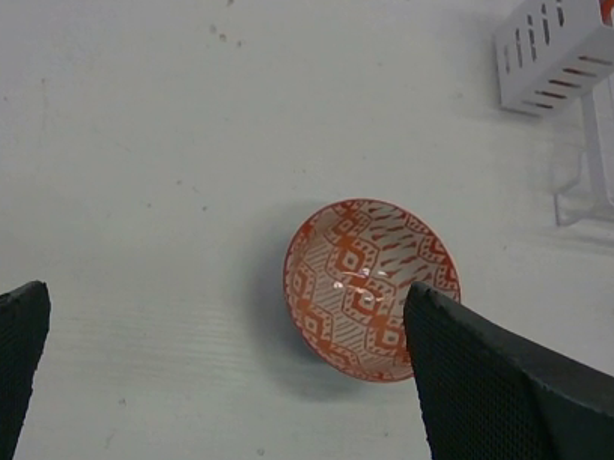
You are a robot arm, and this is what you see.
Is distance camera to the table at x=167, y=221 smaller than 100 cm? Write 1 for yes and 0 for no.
1
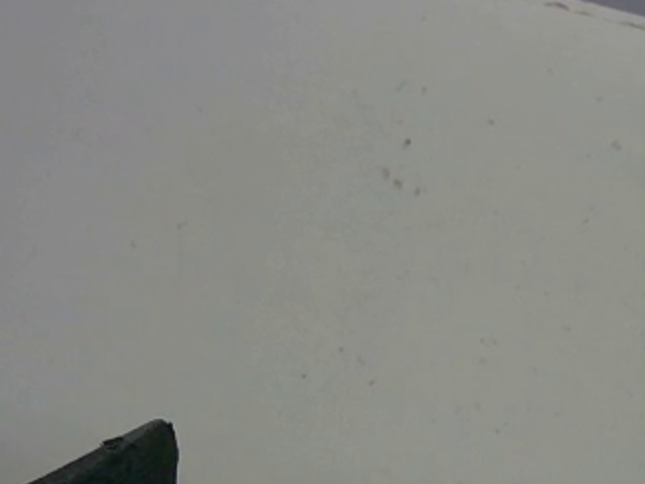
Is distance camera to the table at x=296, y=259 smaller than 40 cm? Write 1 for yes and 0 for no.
0
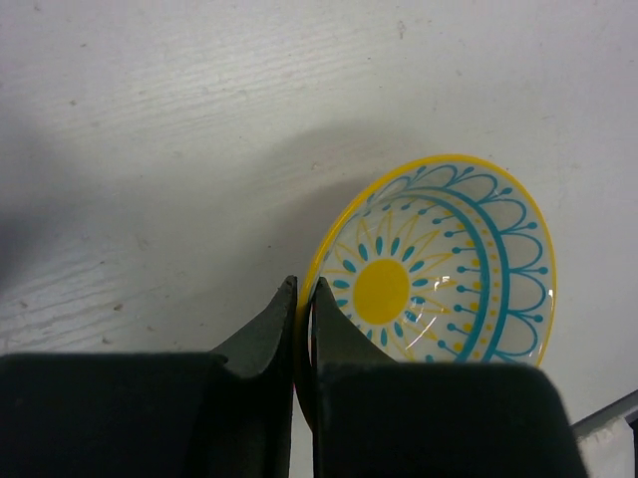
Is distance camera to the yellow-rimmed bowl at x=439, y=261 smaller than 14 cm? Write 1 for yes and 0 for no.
0
